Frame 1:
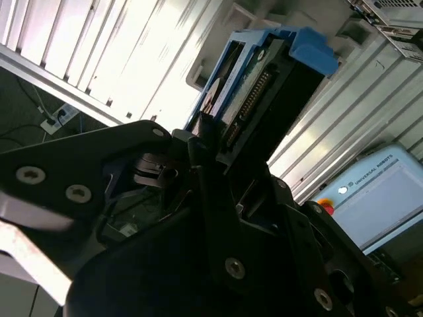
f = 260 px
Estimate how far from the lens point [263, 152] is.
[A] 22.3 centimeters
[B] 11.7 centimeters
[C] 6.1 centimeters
B
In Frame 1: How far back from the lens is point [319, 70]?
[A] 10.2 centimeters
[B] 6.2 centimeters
A
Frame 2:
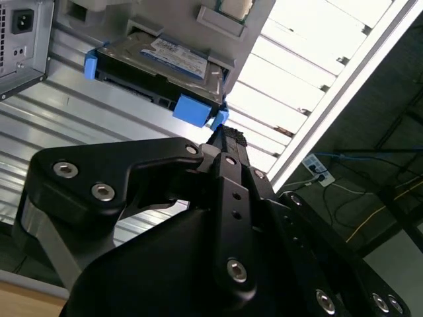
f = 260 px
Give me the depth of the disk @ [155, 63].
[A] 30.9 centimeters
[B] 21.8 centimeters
B
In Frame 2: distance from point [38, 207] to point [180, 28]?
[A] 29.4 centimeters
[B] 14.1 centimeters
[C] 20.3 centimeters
A
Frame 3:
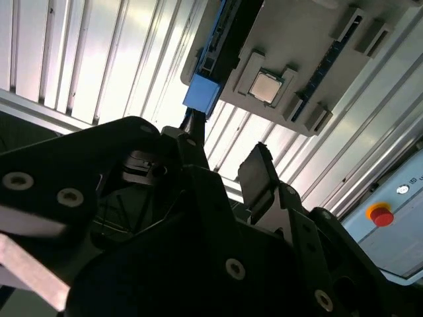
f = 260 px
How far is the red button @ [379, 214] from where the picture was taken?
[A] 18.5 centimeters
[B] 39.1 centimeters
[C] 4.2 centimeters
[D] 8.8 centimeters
B
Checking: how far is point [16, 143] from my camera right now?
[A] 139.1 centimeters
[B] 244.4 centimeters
A
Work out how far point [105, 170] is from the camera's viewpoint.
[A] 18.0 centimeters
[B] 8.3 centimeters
B
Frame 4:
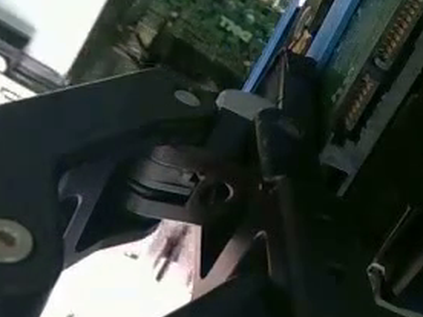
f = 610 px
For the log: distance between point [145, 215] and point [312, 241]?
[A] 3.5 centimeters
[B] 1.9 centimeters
A
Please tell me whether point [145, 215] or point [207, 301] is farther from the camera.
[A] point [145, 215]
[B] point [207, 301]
A
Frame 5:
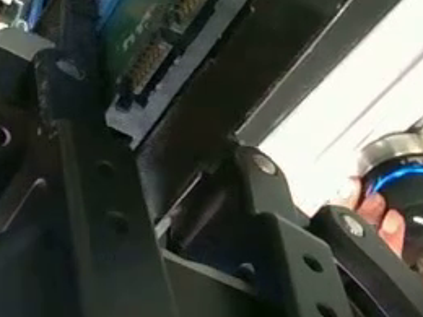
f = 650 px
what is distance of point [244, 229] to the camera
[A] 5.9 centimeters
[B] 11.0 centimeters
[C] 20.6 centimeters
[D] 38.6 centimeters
B
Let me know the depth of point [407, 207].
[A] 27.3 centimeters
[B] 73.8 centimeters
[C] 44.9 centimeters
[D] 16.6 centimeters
C
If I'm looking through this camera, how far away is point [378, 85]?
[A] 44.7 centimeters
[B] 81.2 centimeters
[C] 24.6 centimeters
A
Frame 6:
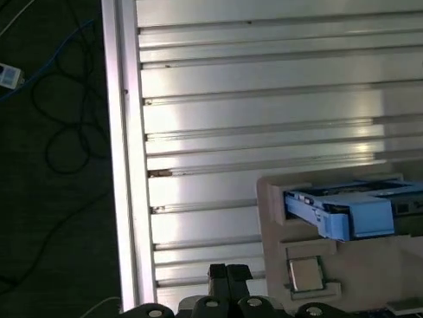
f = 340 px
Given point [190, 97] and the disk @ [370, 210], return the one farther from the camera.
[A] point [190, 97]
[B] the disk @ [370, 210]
A
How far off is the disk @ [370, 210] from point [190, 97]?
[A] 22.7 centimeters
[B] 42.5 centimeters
A
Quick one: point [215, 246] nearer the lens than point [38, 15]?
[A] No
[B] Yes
B
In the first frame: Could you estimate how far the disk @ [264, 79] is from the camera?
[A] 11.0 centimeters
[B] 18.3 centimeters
A
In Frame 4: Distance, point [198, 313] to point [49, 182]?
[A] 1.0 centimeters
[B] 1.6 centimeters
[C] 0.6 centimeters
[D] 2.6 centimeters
D
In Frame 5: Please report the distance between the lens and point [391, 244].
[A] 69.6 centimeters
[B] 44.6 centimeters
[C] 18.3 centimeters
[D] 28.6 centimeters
B
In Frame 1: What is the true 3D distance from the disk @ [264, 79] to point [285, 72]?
0.9 centimeters
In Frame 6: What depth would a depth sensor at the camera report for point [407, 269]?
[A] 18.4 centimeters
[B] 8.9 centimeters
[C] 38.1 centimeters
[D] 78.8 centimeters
C
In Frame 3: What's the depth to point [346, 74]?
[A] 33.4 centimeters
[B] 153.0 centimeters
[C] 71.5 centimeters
A
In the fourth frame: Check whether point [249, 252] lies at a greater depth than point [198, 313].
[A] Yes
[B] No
A
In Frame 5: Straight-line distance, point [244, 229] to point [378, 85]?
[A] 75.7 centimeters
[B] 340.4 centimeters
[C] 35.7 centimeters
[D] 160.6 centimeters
C
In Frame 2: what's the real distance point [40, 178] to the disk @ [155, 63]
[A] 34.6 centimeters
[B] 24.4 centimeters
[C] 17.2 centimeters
C
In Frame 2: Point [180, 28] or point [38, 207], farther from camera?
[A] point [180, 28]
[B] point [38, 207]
A
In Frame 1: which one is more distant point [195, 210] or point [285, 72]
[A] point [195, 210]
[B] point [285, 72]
B
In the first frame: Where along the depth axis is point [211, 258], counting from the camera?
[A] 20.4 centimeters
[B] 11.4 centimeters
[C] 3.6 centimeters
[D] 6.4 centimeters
D
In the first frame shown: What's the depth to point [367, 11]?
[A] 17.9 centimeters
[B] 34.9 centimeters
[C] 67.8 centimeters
B
